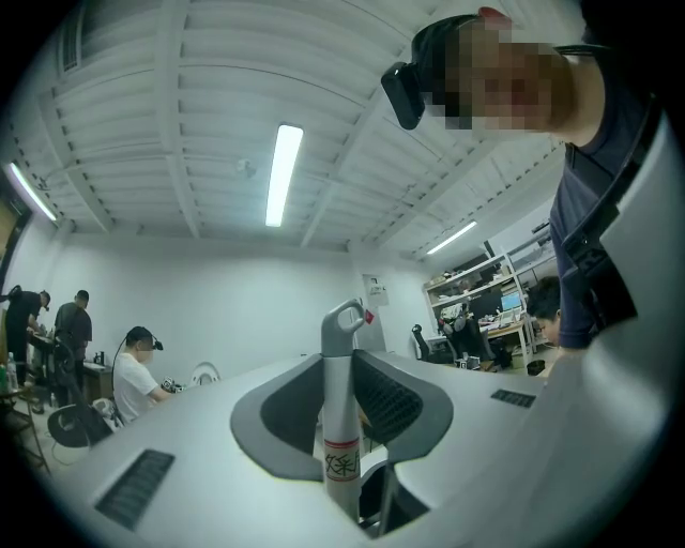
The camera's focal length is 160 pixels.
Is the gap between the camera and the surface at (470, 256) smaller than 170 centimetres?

no

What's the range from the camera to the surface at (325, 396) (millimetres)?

90 millimetres

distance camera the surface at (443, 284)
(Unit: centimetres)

341.1 centimetres

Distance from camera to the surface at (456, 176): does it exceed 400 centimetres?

no

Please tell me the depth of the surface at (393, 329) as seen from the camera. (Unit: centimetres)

270.6 centimetres

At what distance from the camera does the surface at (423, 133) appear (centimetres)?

134.7 centimetres

